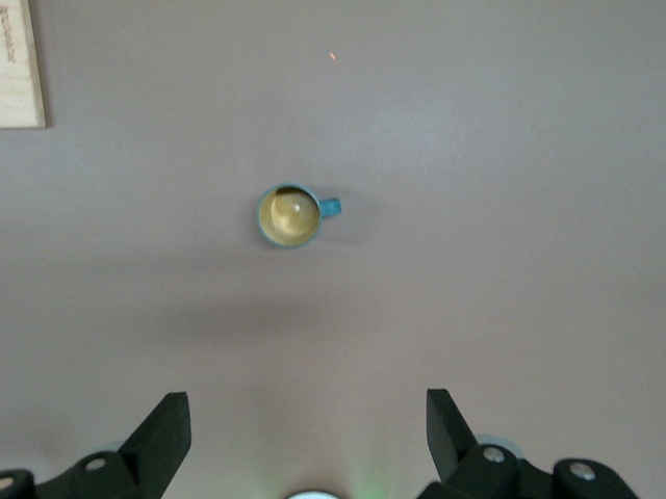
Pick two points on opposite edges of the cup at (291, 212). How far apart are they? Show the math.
Real span ≈ 9.3 cm
Endpoints: (265, 238), (312, 193)
Apparent span = √((312 - 265)² + (238 - 193)²) = 65 px
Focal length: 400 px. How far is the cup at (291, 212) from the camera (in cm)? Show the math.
Distance = focal length · real span / apparent span = 400 · 9.3 / 65 = 57.2 cm
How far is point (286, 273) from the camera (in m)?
0.611
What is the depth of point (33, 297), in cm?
62.0
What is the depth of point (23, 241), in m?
0.605
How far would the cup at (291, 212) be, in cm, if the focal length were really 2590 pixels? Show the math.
Distance = focal length · real span / apparent span = 2590 · 9.3 / 65 = 370.6 cm
